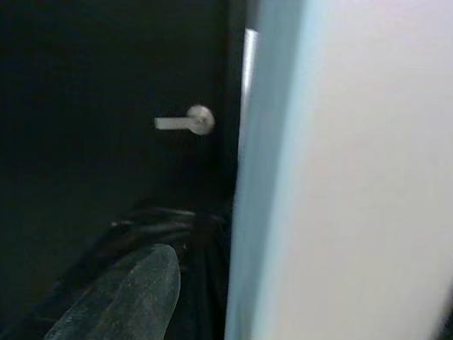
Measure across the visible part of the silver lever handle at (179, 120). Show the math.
Actual span ≈ 12.5 cm
Endpoints: (154, 120), (214, 120)
Span in pixels = 214 - 154 = 60 px
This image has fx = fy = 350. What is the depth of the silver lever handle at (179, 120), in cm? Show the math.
Depth = focal length × actual span / span in pixels = 350 × 12.5 / 60 = 72.9 cm
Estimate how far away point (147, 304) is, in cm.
7.6
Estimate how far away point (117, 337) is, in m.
0.064
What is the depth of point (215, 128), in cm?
74.4
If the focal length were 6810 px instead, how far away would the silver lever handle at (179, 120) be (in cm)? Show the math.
Depth = focal length × actual span / span in pixels = 6810 × 12.5 / 60 = 1418.8 cm
